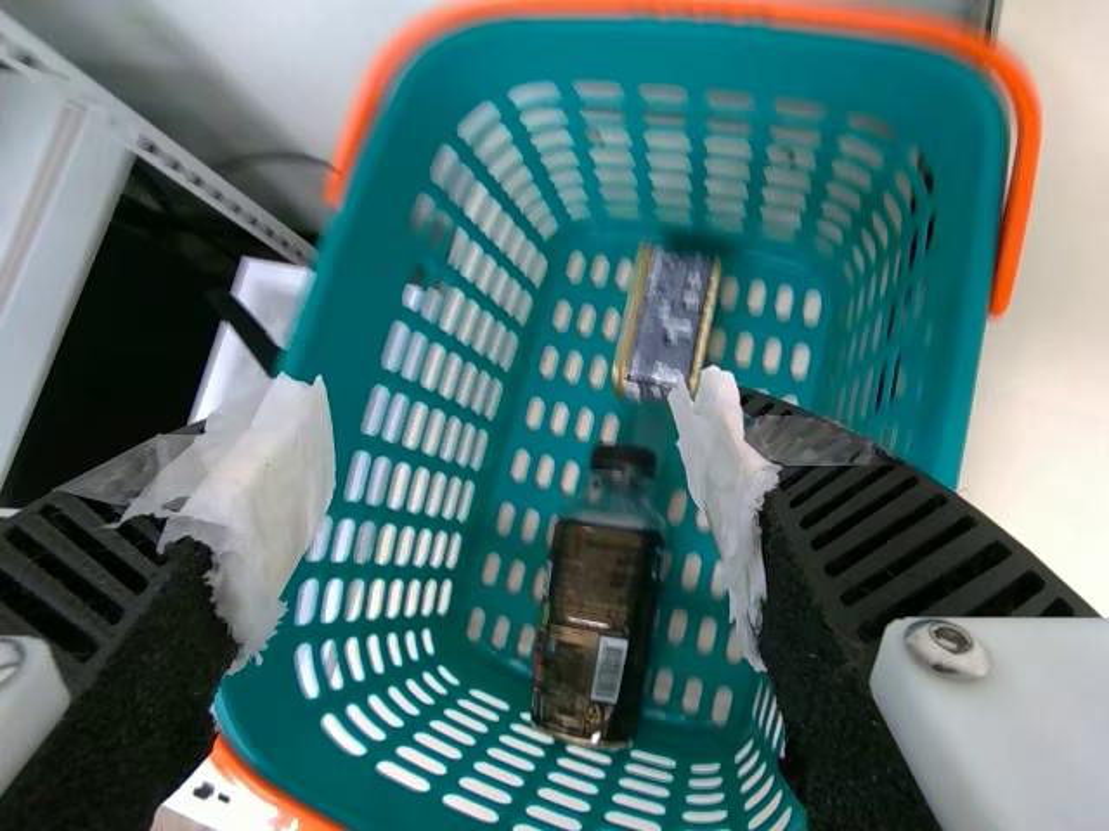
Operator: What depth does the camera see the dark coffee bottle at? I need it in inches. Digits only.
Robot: 14.5
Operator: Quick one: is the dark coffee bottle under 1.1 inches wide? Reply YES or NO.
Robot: NO
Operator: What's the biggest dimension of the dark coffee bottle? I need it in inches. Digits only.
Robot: 6.5
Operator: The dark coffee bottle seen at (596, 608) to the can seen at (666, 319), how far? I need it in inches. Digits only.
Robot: 7.0
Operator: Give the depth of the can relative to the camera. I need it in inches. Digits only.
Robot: 16.5
